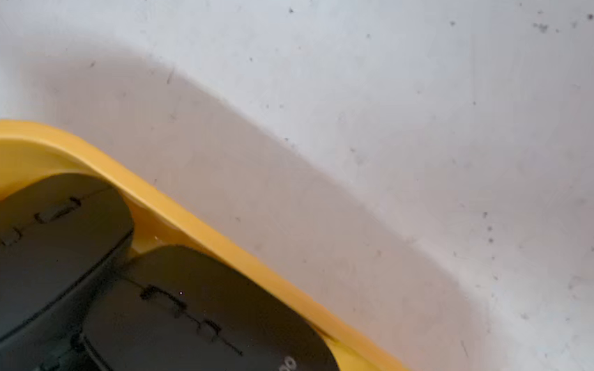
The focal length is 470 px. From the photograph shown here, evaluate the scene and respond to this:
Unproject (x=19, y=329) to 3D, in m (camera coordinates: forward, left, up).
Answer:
(0.138, 0.091, -0.044)

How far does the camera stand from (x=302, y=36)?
0.217 metres

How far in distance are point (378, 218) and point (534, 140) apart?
0.078 meters

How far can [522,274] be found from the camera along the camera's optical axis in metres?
0.232

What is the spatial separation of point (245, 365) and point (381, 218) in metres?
0.100

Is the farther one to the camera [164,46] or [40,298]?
[164,46]

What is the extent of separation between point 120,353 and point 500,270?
0.174 m

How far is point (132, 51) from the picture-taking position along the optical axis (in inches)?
8.01

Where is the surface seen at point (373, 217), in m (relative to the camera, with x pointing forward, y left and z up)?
(0.220, -0.033, -0.015)

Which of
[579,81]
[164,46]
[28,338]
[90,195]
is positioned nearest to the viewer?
[28,338]

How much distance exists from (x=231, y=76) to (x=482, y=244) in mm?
135

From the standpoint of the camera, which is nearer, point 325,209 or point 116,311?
point 116,311

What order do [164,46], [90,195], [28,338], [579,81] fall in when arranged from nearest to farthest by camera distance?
[28,338] → [90,195] → [164,46] → [579,81]

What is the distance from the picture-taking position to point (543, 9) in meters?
0.238

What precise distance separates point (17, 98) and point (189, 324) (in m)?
0.124

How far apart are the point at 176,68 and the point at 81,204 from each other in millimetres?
72

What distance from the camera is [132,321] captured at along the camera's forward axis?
148 millimetres

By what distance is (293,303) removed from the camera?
0.148m

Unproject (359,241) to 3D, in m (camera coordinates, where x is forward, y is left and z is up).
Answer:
(0.218, -0.027, -0.025)

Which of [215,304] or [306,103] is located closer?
[215,304]

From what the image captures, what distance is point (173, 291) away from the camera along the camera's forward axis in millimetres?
157

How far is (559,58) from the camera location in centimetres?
23.9

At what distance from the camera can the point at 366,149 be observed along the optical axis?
22.1 cm
